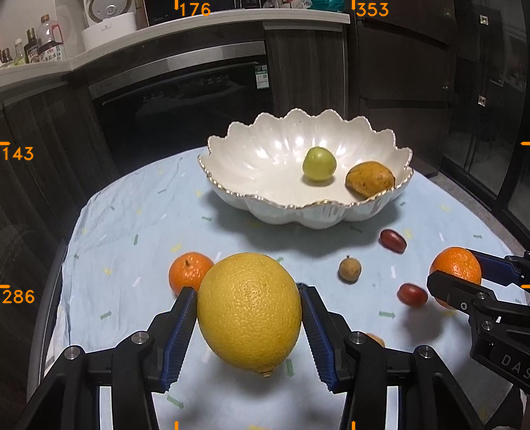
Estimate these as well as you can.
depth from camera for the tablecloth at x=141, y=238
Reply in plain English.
The depth is 11.2 inches.
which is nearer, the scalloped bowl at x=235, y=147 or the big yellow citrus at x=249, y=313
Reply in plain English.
the big yellow citrus
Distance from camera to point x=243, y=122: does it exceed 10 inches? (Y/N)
Y
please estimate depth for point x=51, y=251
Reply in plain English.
The camera is 13.0 inches from point x=51, y=251.
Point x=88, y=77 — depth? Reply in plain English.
Around 20.1 inches.
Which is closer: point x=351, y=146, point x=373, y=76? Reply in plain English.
The closer one is point x=351, y=146.
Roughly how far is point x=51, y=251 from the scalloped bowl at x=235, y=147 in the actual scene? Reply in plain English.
Roughly 15.9 inches in a straight line.
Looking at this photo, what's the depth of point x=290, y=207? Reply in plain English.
Roughly 8.7 inches from the viewpoint.
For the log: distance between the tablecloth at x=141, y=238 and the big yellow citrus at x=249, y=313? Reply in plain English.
~9.7 inches
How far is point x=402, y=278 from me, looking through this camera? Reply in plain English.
About 8.3 inches from the camera.
